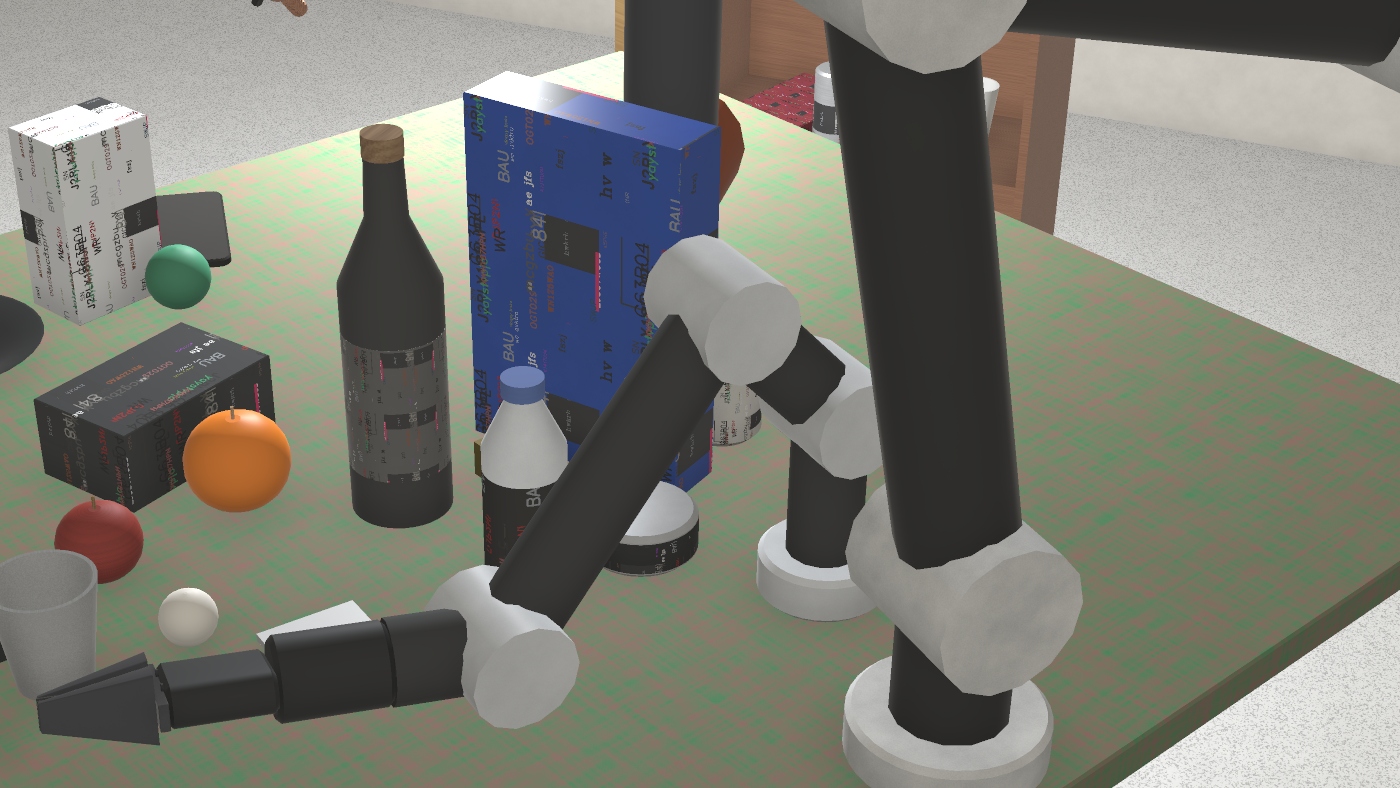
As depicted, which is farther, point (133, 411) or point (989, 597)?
point (133, 411)

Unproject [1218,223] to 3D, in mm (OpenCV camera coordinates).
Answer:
(887, -292, 3635)

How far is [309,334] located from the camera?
183.8cm

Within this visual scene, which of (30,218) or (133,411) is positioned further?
(30,218)

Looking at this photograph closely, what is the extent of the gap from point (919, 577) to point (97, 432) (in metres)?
0.661

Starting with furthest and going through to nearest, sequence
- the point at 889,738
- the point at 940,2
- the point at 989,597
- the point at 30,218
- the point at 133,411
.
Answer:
the point at 30,218 → the point at 133,411 → the point at 889,738 → the point at 989,597 → the point at 940,2

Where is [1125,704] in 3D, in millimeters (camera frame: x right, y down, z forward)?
(283, 206, 1413)

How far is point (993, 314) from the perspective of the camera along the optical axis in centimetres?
116.6

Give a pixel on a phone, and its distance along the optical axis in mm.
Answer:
(195,224), 2005 mm

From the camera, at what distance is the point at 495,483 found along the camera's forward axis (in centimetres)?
144.0

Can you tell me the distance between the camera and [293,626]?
146.0 cm

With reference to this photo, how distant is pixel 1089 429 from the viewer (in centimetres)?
172.4

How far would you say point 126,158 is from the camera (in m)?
1.822

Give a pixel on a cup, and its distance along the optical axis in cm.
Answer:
(49,633), 135.8 cm

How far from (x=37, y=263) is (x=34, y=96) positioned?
91.48 inches

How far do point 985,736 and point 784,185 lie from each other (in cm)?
91.8

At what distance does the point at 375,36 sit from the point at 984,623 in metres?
3.314

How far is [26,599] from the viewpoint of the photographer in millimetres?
1409

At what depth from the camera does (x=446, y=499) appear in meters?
1.593
